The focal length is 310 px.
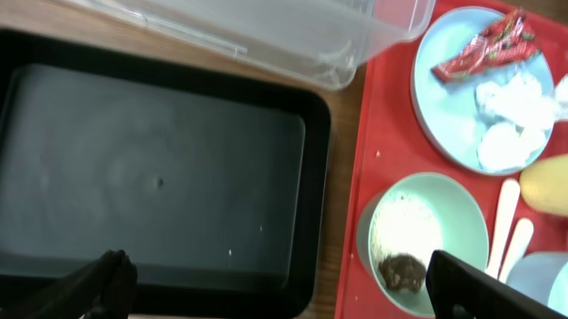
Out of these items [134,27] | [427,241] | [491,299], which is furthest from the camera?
[427,241]

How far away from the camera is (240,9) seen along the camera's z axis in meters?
0.24

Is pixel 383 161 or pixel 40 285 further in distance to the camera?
pixel 383 161

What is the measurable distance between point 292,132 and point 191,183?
103mm

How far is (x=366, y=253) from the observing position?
0.27 m

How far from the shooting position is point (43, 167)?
0.24 meters

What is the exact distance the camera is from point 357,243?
0.944ft

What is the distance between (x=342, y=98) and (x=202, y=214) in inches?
6.90

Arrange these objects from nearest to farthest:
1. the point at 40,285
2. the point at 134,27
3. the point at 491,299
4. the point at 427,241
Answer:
the point at 491,299 < the point at 40,285 < the point at 134,27 < the point at 427,241

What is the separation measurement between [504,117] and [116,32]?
40.0 centimetres

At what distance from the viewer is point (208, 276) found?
0.846 feet

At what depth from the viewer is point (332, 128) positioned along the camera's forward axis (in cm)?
30.2

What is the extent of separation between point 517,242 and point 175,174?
35.8 cm

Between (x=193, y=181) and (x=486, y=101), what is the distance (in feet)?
1.05

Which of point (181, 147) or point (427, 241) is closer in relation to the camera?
point (181, 147)

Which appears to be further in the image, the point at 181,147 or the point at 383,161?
the point at 383,161

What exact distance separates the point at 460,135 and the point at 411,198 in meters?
0.10

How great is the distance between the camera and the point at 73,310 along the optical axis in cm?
6.9

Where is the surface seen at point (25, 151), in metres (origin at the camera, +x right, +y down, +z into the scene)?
(-0.202, -0.007, 0.235)

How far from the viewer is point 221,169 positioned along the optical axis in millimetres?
269

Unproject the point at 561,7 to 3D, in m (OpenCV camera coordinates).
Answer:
(0.362, -0.199, 0.398)

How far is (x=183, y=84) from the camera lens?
0.26 meters

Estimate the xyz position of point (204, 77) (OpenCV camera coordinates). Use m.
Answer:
(-0.064, -0.066, 0.244)
